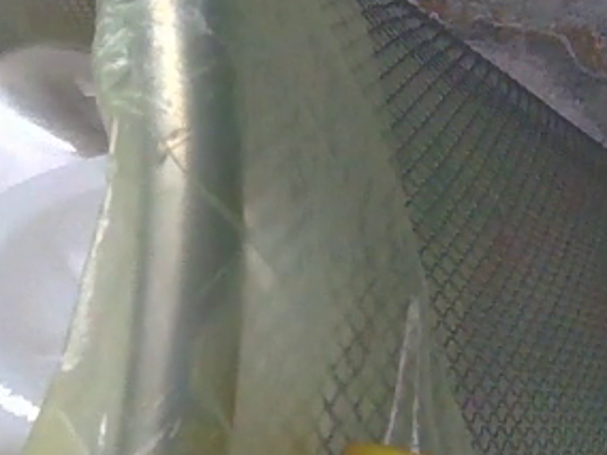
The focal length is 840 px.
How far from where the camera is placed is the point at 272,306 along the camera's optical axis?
77mm

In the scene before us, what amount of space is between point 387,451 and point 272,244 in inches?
1.14

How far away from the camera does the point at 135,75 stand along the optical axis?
2.90 inches

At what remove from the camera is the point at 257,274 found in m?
0.07

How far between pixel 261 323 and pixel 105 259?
0.60 inches

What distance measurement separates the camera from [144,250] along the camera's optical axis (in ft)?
0.23

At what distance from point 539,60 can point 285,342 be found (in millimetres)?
314

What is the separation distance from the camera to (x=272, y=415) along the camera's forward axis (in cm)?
7.7

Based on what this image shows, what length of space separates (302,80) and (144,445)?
0.130 feet

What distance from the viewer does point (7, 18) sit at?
0.24 metres

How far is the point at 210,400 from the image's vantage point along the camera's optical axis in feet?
0.23

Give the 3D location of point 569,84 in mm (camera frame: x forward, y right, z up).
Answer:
(356, 106, 59)

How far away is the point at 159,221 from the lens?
69 millimetres

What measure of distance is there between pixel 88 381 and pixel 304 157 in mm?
31

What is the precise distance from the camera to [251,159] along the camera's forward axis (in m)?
0.07

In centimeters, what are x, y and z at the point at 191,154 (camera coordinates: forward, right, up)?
(7.1, -1.0, 0.6)

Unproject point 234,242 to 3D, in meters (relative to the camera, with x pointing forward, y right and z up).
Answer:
(0.073, -0.006, -0.001)
